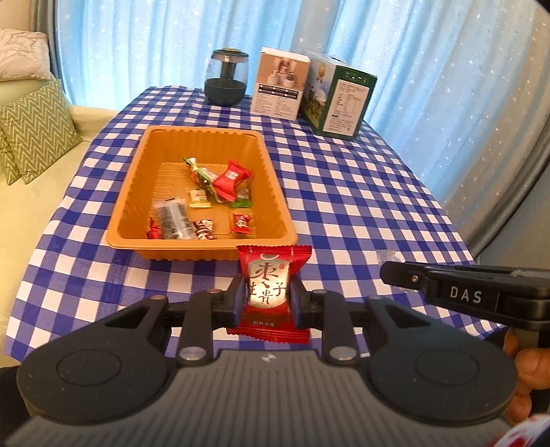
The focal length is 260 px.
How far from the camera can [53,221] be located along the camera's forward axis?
0.289 m

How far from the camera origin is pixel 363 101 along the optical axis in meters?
0.596

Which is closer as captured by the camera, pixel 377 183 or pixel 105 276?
pixel 105 276

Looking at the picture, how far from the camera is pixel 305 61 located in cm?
58.6

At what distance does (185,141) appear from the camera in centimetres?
43.4

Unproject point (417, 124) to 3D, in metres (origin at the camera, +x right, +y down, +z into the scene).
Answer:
(0.619, -0.387, 0.889)

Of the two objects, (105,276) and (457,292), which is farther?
(105,276)

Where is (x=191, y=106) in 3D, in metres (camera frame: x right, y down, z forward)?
(-0.212, -0.310, 0.645)

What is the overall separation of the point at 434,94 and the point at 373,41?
0.328 metres

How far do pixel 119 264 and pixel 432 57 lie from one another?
3.693 feet

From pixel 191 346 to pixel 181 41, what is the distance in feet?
3.639

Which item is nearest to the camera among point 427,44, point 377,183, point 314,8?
point 377,183

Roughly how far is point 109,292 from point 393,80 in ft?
3.583

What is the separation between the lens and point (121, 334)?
62 mm

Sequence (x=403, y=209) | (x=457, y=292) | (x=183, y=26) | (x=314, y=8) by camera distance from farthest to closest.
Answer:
(x=183, y=26) > (x=314, y=8) > (x=403, y=209) > (x=457, y=292)

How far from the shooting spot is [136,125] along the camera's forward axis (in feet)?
1.706

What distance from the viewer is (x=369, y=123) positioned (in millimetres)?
942

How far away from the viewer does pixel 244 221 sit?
35.8 cm

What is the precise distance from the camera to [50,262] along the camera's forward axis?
0.250 metres

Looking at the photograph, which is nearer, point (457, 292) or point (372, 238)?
point (457, 292)

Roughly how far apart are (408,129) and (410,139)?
1.79 inches

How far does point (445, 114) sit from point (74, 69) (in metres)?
1.788

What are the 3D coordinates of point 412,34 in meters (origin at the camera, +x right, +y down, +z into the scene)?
(0.546, -0.696, 0.671)
